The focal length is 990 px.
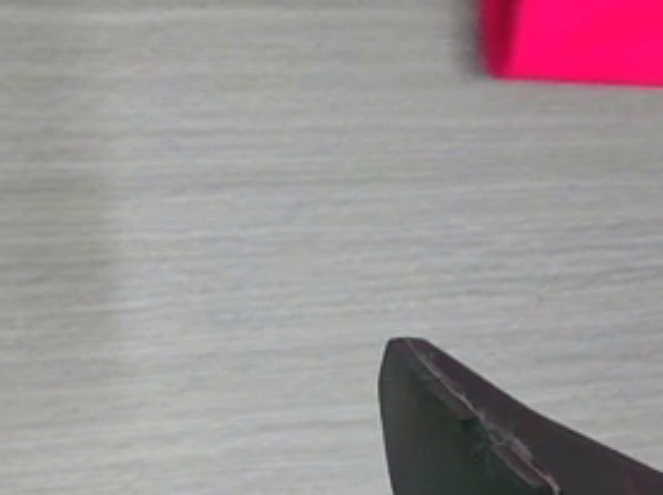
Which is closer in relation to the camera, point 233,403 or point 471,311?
point 233,403

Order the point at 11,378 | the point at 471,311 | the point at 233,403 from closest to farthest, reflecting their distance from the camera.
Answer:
1. the point at 11,378
2. the point at 233,403
3. the point at 471,311

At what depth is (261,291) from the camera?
1.164 feet

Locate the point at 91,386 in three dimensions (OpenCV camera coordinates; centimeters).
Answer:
(-8.4, 4.8, 33.6)

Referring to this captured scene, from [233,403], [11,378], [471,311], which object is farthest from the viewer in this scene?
[471,311]

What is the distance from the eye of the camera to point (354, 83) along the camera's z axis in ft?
1.188

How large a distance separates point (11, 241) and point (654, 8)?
25.1 cm

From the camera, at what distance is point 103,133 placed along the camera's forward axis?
0.332 meters

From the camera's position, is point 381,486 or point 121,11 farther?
point 381,486

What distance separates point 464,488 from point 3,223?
24.7 centimetres

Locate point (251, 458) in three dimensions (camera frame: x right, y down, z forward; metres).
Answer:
(-0.030, 0.077, 0.357)

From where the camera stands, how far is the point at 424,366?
0.133 m

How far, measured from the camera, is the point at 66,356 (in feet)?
1.091

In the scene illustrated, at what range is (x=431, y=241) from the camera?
0.376m

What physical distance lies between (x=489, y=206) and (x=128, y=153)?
13.8 cm

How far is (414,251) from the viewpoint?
1.226 ft

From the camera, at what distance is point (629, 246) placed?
1.325 feet

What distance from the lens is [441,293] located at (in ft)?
1.242

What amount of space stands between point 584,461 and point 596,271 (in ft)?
1.016

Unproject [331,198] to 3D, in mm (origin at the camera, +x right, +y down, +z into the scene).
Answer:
(-1, -18, 362)

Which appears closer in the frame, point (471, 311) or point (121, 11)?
point (121, 11)

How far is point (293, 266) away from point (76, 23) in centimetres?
11.5

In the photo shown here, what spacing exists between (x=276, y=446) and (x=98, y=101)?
0.140 metres
